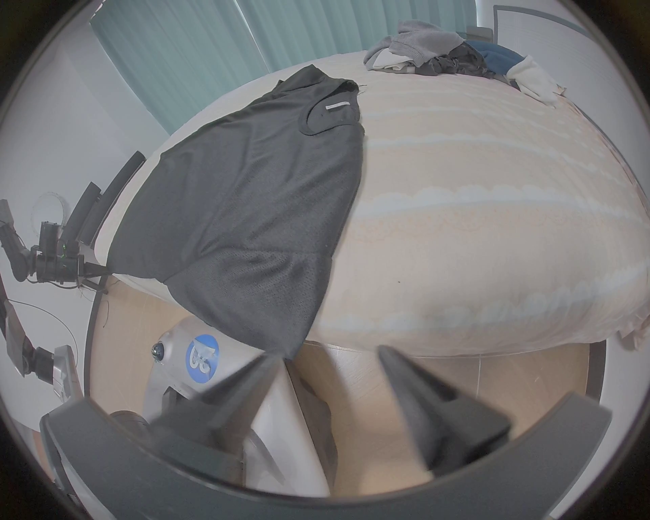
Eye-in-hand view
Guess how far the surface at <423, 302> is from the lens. Estimated at 86mm.
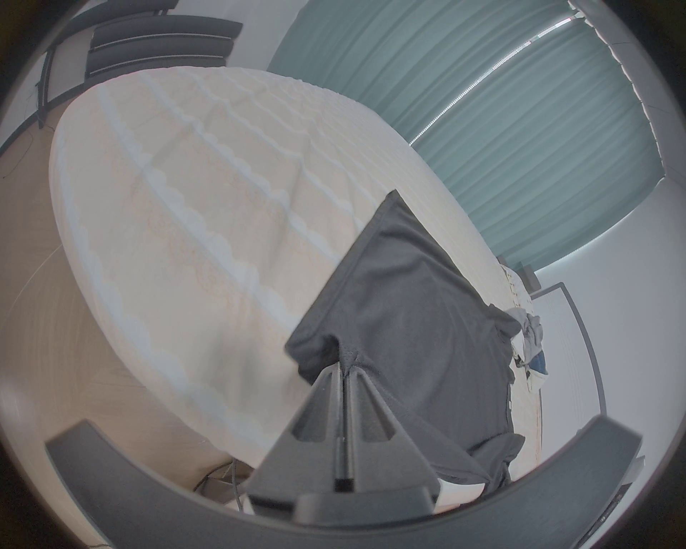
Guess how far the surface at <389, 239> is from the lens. Estimated at 251mm.
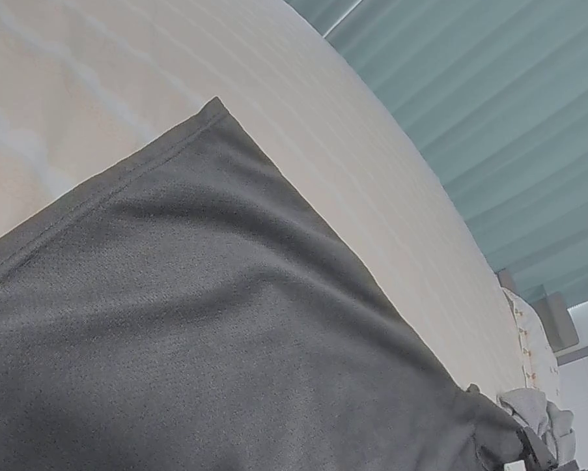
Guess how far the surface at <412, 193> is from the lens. Estimated at 706mm.
